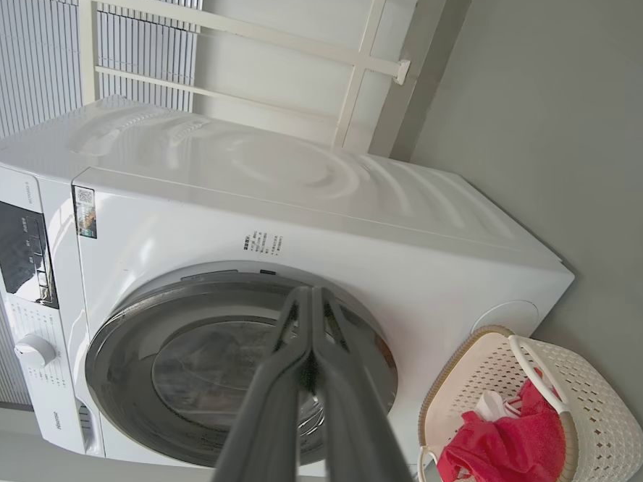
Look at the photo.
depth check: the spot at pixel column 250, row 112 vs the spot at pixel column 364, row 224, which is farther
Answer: The spot at pixel column 250, row 112.
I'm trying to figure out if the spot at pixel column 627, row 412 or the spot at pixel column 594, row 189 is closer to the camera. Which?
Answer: The spot at pixel column 627, row 412.
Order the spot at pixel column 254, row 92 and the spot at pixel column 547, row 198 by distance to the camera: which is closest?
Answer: The spot at pixel column 547, row 198.
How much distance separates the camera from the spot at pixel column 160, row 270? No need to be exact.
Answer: Roughly 438 millimeters.
